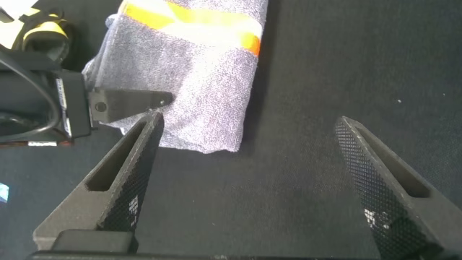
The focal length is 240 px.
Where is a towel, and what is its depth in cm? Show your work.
Location: (180, 47)
Edge pixels: (98, 52), (252, 80)
Span in pixels = √((252 - 98)² + (80 - 52)²) = 157 px
True span ≈ 15.7 cm
Depth = focal length × true span / span in pixels = 240 × 15.7 / 157 = 24.0 cm
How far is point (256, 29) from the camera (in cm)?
24.3
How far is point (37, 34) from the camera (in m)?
0.271
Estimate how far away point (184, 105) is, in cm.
25.0
